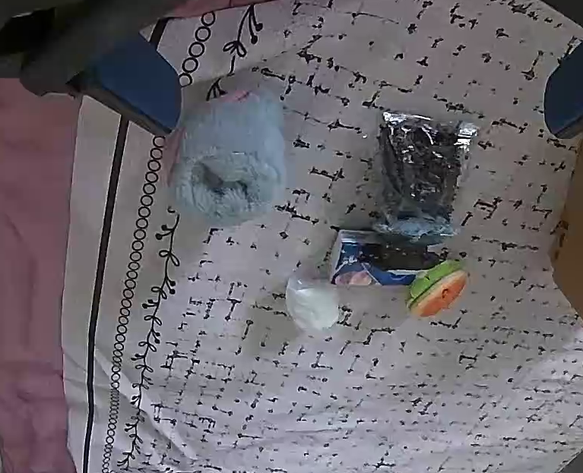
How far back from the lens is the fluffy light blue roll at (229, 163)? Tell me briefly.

Close to 344 mm.

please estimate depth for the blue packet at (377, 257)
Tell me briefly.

Roughly 412 mm.

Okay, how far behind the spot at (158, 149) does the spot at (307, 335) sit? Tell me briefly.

Roughly 126 mm.

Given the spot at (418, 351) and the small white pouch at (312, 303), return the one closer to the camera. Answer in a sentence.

The small white pouch at (312, 303) is in front.

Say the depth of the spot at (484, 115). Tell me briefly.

391 mm or so.

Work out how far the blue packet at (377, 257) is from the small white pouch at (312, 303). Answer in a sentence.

I get 78 mm.

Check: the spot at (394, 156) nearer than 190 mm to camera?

no

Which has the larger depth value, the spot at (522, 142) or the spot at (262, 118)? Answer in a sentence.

The spot at (522, 142) lies farther out.

